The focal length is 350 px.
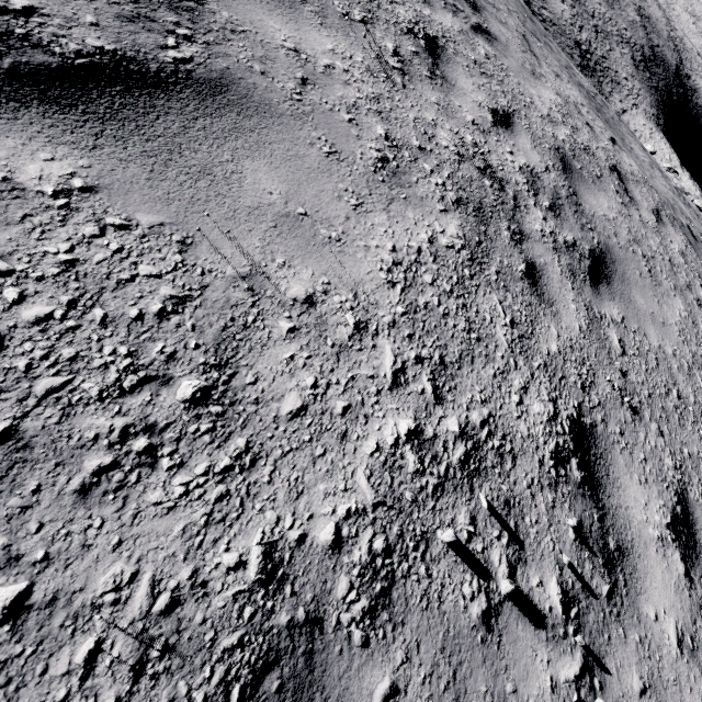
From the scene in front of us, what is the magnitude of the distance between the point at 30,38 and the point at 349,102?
1.68 meters

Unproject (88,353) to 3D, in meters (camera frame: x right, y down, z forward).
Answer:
(-0.80, 0.01, 1.07)

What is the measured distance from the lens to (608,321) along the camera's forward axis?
3.13 meters

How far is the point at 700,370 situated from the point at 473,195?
134 inches

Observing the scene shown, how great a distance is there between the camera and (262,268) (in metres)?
1.51

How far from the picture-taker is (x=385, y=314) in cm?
178

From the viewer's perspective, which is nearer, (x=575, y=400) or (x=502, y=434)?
(x=502, y=434)

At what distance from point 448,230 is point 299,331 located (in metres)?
1.46

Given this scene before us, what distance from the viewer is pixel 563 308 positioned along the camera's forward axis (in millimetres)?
2793

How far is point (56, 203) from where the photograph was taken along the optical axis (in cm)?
119

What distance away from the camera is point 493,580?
147cm

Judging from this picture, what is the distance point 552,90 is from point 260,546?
823 centimetres

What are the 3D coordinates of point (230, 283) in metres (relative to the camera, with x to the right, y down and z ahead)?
(-0.48, -0.27, 1.41)

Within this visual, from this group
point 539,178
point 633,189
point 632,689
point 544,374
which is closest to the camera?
point 632,689

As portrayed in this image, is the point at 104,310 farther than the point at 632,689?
No

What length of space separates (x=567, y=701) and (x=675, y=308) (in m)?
4.68

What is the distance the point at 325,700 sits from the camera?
3.36 ft

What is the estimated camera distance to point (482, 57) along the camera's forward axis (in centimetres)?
442

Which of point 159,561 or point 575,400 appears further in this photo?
point 575,400

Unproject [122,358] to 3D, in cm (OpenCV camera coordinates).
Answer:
(-72, 2, 111)

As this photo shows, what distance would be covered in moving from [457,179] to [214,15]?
1882mm

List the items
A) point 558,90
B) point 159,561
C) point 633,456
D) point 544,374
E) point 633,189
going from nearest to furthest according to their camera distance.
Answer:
1. point 159,561
2. point 544,374
3. point 633,456
4. point 633,189
5. point 558,90

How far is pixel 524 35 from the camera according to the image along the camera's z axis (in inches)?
299
